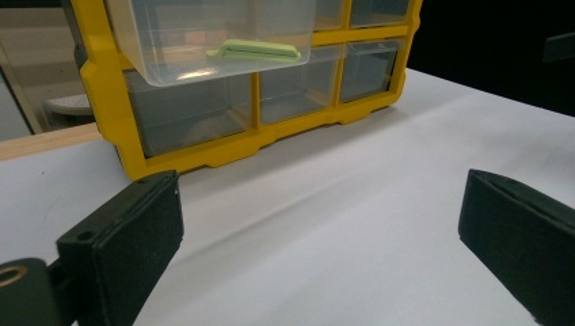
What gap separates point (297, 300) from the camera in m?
0.191

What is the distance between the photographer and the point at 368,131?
1.294ft

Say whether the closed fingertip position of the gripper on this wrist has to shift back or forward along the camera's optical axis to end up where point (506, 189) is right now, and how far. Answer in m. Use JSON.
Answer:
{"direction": "back", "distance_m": 0.038}

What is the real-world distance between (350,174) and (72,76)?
1257 millimetres

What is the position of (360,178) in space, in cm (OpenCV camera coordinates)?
(7.5, 1.6, 30.5)

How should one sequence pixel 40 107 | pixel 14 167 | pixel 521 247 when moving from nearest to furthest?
1. pixel 521 247
2. pixel 14 167
3. pixel 40 107

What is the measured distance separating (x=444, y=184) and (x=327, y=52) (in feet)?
0.619

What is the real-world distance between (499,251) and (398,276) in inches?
5.77

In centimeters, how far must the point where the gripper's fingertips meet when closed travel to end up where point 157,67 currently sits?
11.3

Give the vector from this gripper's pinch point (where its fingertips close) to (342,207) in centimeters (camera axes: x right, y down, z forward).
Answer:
(4.0, 3.2, 15.4)

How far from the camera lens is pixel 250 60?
0.636 feet

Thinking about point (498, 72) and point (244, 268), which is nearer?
point (244, 268)

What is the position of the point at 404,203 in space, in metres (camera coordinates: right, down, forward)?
(0.110, 0.038, 0.277)

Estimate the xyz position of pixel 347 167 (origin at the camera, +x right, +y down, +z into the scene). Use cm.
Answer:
(6.5, 0.5, 32.0)

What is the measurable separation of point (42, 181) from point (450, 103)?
558 millimetres

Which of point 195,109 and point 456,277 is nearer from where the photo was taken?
point 456,277

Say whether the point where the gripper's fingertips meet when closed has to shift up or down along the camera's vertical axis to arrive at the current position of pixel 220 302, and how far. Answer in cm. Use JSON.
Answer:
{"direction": "down", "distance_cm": 8.1}

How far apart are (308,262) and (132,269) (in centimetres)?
16.6

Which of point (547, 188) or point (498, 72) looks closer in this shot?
point (547, 188)

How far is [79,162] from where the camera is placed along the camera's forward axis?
30.1cm

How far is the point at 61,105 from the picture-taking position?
45.13 inches

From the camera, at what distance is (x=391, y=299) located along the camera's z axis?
195 millimetres

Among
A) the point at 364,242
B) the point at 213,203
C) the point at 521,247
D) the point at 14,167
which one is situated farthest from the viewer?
the point at 14,167

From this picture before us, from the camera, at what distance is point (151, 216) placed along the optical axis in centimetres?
7.2

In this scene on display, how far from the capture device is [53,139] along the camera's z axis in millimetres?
375

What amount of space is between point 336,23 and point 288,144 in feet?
0.482

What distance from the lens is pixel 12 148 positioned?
0.353 meters
